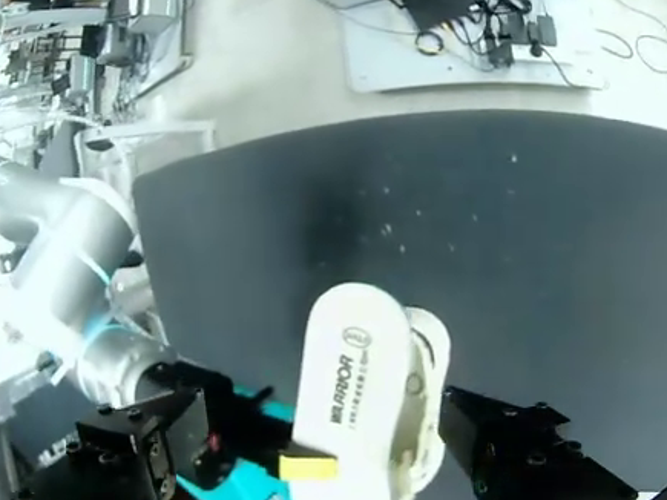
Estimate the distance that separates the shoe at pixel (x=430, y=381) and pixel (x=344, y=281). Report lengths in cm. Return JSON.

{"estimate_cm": 14.3}

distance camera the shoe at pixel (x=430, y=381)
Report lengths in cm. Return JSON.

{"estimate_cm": 27.5}

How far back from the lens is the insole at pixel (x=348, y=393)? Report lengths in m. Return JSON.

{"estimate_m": 0.186}

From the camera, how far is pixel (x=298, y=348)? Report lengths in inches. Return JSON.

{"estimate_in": 16.9}

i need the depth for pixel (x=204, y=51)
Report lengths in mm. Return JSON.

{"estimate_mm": 1340}

